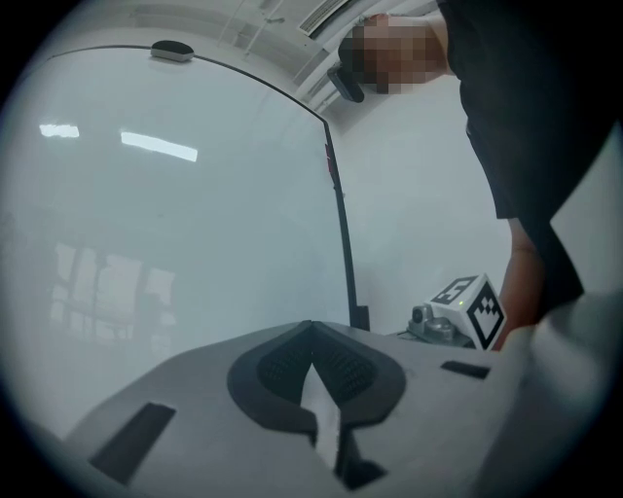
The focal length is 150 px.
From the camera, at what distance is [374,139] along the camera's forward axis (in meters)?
0.90

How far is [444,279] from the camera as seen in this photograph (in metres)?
0.50

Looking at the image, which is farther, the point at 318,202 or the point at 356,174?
the point at 356,174

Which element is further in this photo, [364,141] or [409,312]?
[364,141]

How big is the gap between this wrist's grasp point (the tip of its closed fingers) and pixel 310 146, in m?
0.36

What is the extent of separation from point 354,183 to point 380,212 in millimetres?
322

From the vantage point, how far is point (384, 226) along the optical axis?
767 mm

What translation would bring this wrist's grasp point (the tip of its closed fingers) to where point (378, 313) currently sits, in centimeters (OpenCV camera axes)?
(34.4, 28.1, 59.0)

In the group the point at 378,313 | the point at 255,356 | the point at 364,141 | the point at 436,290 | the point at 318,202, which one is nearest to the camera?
the point at 255,356

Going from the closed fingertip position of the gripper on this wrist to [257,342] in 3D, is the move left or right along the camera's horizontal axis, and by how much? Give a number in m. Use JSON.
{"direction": "left", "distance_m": 0.037}

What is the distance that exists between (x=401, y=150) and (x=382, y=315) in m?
0.99

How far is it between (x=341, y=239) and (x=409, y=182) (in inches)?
28.67

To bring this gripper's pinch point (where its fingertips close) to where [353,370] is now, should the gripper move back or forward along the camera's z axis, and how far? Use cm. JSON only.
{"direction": "back", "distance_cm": 4.8}

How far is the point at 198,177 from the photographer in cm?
15.3

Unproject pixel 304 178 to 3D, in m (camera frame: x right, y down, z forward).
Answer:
(-0.013, -0.136, 0.262)

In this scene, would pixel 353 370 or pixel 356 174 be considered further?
pixel 356 174

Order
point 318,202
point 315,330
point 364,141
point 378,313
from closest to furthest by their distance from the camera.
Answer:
point 315,330, point 318,202, point 378,313, point 364,141

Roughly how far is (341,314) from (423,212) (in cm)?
70.3

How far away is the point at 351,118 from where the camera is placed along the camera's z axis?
1.12 m

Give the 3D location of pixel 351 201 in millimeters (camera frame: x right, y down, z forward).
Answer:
(264, -314, 909)

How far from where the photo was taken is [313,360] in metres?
0.10

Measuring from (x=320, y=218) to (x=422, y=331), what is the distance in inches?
8.96

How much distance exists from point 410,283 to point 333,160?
630mm

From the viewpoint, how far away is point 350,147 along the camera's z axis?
1069 mm

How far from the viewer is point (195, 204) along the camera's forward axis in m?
0.15

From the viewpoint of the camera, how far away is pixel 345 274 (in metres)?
0.26

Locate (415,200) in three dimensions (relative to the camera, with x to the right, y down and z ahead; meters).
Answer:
(0.543, -0.259, 0.655)
